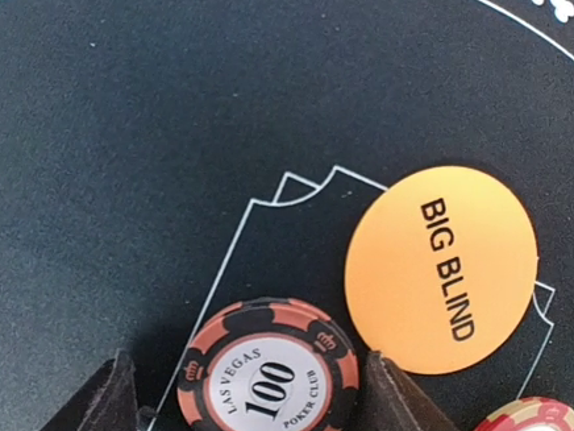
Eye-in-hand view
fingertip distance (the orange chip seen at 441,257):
5.2 centimetres
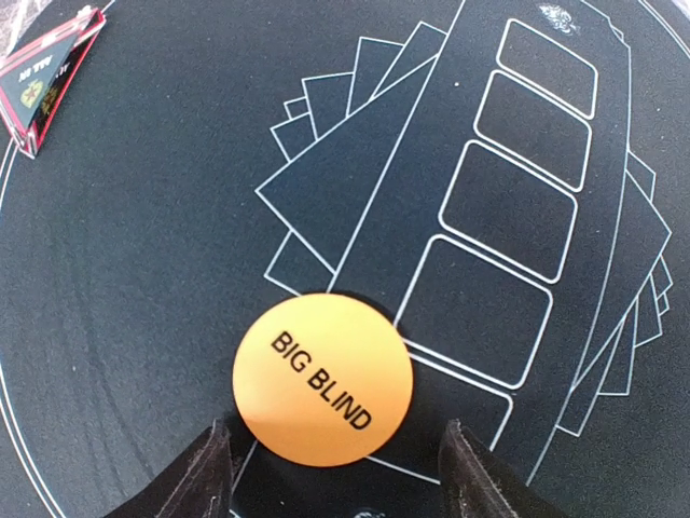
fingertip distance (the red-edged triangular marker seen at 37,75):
18.1 centimetres
